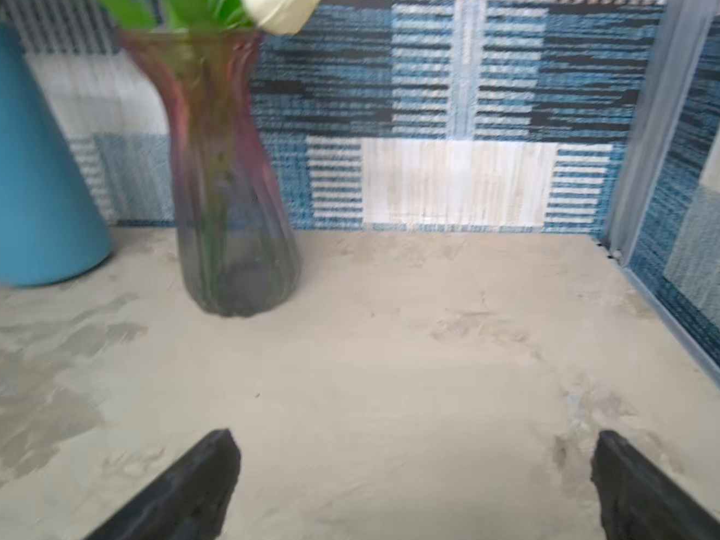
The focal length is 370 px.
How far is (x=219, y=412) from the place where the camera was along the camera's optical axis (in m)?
0.280

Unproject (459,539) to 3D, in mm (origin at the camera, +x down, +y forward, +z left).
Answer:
(135, 200, -55)

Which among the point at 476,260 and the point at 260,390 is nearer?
the point at 260,390

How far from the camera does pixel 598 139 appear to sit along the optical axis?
42.1 cm

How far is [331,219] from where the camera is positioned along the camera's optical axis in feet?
1.742

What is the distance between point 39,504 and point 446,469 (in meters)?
0.231

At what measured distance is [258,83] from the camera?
45.5 centimetres

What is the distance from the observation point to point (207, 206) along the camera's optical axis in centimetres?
31.5

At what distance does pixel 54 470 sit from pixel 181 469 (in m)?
0.234

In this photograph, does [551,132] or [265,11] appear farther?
[551,132]

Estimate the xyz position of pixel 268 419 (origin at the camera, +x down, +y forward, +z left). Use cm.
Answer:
(9.5, 27.2, 6.0)

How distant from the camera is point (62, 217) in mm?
399

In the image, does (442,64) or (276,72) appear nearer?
(442,64)

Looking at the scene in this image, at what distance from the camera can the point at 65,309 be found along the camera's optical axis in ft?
1.275

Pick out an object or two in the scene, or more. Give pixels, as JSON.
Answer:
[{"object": "tinted glass vase", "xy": [230, 179]}]

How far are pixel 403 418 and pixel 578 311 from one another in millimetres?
205

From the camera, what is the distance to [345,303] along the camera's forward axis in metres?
0.370

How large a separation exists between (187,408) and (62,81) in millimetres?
432
